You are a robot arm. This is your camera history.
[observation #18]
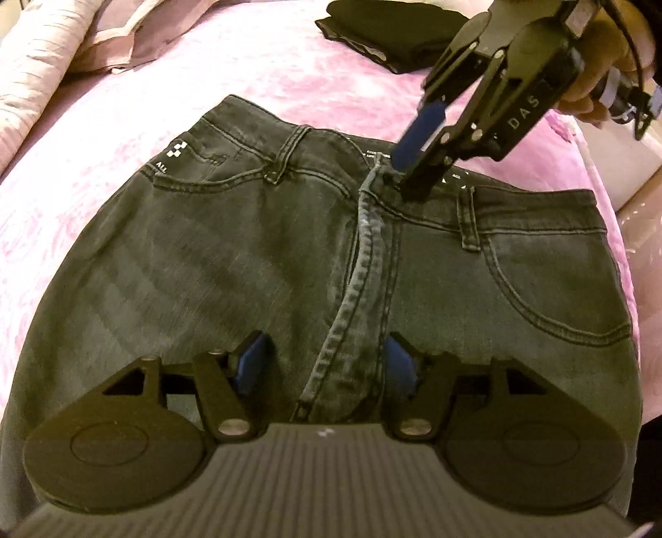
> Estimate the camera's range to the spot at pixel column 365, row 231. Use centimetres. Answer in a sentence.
The spot at pixel column 365, row 231 is at a depth of 15.9 centimetres.
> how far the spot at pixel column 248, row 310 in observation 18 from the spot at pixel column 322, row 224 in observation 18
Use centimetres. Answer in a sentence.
A straight line from the spot at pixel column 248, row 310 in observation 18 to the spot at pixel column 322, row 224 in observation 18 would be 6.0 centimetres long.
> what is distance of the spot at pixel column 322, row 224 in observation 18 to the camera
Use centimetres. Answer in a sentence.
The distance between the lens and the spot at pixel column 322, row 224 in observation 18 is 16.4 centimetres.
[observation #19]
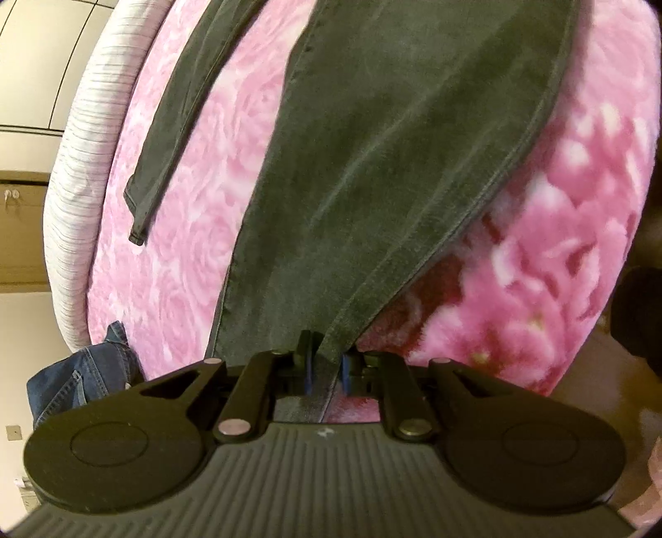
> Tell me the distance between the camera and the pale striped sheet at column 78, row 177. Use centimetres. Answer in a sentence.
The depth of the pale striped sheet at column 78, row 177 is 50.4 centimetres.
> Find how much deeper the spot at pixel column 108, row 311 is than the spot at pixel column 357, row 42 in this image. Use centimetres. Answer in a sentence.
Seen from the camera, the spot at pixel column 108, row 311 lies further off than the spot at pixel column 357, row 42 by about 37.6 centimetres.
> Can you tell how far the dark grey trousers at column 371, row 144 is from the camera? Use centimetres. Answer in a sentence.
The dark grey trousers at column 371, row 144 have a depth from the camera of 14.1 centimetres.
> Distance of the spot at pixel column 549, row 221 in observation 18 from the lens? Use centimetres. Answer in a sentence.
The camera sees the spot at pixel column 549, row 221 in observation 18 at a depth of 16.5 centimetres.
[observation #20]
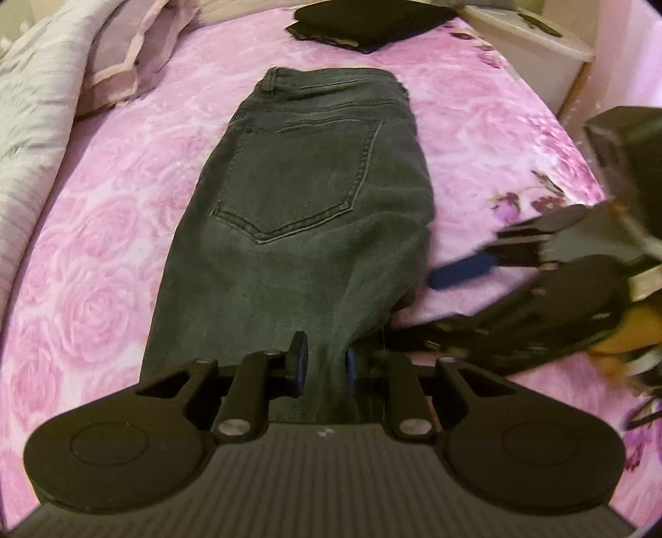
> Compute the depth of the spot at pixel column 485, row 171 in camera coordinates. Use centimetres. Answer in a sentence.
Measured from the camera, the spot at pixel column 485, row 171 is 27.0 centimetres away.
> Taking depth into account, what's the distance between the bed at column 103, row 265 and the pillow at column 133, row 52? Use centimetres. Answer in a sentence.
The bed at column 103, row 265 and the pillow at column 133, row 52 are 45.5 centimetres apart.
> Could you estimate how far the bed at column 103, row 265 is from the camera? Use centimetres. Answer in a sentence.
Measured from the camera, the bed at column 103, row 265 is 25.7 centimetres away.
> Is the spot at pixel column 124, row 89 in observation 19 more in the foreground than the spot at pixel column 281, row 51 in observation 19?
no
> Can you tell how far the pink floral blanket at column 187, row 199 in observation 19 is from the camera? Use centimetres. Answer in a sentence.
In camera coordinates, the pink floral blanket at column 187, row 199 in observation 19 has a depth of 28.4 centimetres.
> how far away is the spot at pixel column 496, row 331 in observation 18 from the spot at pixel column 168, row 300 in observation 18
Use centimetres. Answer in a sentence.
The spot at pixel column 168, row 300 in observation 18 and the spot at pixel column 496, row 331 in observation 18 sit about 16.8 centimetres from each other.
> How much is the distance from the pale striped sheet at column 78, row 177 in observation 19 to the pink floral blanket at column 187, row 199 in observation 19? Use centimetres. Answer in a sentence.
A straight line from the pale striped sheet at column 78, row 177 in observation 19 to the pink floral blanket at column 187, row 199 in observation 19 would be 49.2 centimetres long.
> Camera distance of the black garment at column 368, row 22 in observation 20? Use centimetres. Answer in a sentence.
The depth of the black garment at column 368, row 22 in observation 20 is 40.4 centimetres.
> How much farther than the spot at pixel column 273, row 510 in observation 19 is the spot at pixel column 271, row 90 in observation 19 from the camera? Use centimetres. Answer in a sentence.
The spot at pixel column 271, row 90 in observation 19 is more remote from the camera than the spot at pixel column 273, row 510 in observation 19 by 16.4 centimetres.
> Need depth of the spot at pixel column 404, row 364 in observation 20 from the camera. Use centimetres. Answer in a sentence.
From the lens, the spot at pixel column 404, row 364 in observation 20 is about 9.0 centimetres away.
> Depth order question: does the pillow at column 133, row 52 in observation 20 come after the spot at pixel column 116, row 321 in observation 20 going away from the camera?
yes
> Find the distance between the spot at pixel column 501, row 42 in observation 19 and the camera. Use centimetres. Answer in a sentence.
The spot at pixel column 501, row 42 in observation 19 lies at roughly 9.0 centimetres from the camera.
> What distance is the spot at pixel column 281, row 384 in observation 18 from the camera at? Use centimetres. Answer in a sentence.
The spot at pixel column 281, row 384 in observation 18 sits 12.8 centimetres from the camera.
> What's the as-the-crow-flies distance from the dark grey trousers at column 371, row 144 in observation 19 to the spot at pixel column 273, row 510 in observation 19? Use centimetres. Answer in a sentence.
The dark grey trousers at column 371, row 144 in observation 19 and the spot at pixel column 273, row 510 in observation 19 sit about 14.7 centimetres from each other.
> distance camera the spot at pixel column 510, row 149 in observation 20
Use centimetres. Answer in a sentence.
The spot at pixel column 510, row 149 in observation 20 sits 28.5 centimetres from the camera.
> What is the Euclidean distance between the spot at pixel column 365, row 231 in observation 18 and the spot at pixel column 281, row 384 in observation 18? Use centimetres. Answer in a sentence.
From the spot at pixel column 365, row 231 in observation 18 to the spot at pixel column 281, row 384 in observation 18 it is 8.6 centimetres.
